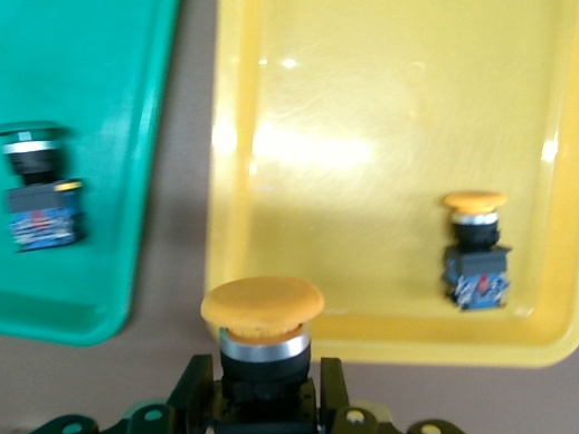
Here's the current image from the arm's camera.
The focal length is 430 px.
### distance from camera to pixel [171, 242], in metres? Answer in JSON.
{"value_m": 0.301}

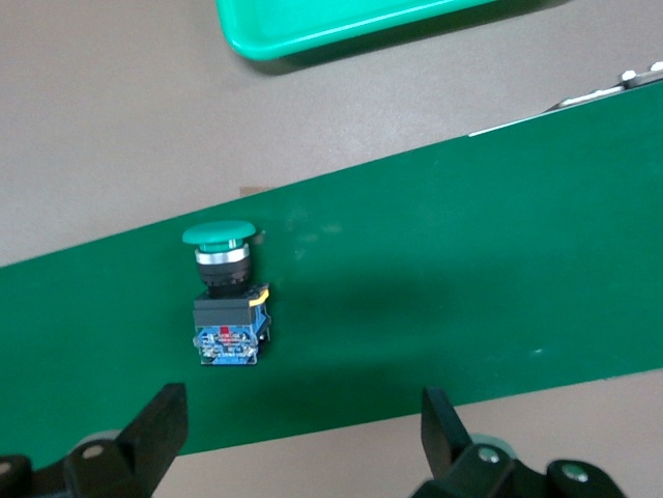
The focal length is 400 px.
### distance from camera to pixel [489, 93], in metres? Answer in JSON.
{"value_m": 0.276}

